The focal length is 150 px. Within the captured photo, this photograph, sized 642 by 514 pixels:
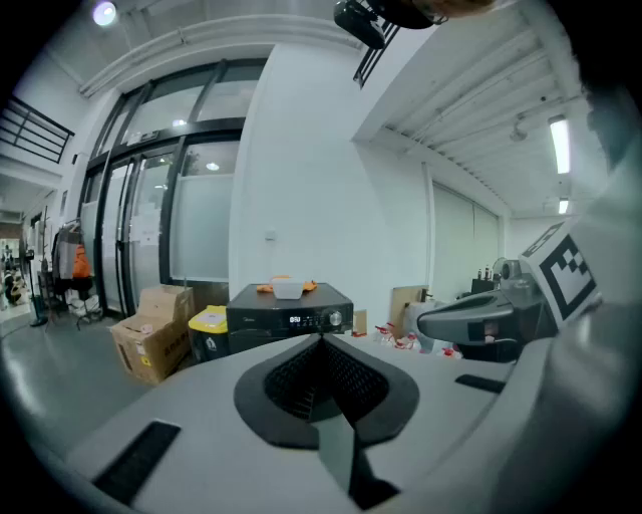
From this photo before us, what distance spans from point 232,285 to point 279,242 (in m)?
0.592

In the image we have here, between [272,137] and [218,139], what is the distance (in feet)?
2.959

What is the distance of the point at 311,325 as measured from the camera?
654 millimetres

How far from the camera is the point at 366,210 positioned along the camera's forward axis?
1.548 metres

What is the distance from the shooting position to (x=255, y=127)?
122.3 cm

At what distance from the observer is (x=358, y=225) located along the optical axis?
1531 mm

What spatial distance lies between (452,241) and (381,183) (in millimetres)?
1821

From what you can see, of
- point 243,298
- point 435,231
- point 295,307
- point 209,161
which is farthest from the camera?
point 435,231

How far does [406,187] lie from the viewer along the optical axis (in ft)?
5.558

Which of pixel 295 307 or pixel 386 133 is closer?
pixel 295 307

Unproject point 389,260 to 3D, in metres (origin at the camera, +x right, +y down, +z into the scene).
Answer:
(0.788, 0.027, 1.647)

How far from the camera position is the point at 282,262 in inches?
54.36

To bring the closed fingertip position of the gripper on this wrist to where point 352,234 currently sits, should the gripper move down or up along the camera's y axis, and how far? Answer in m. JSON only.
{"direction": "up", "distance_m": 0.297}

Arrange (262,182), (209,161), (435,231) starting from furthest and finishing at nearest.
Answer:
(435,231) → (209,161) → (262,182)

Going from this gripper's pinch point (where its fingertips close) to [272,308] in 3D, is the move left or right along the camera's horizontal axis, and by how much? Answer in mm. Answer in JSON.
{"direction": "left", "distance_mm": 218}

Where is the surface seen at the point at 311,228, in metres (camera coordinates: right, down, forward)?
(-0.089, -0.284, 1.423)

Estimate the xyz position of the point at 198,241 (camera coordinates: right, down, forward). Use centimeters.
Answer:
(-141.0, -19.3, 146.5)

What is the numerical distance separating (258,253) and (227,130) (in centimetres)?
167.6

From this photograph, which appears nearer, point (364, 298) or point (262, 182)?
point (262, 182)

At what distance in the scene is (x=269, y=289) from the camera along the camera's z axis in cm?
87.9

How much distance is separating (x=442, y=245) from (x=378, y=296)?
1.557 metres

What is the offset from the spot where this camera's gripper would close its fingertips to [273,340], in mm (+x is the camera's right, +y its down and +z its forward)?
(-220, 316, 503)

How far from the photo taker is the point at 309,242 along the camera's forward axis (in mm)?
1426

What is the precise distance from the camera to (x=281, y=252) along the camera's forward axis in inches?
54.10

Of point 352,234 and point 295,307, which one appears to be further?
point 352,234

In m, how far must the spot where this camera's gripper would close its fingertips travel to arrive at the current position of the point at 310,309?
0.576

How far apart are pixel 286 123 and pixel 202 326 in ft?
6.724
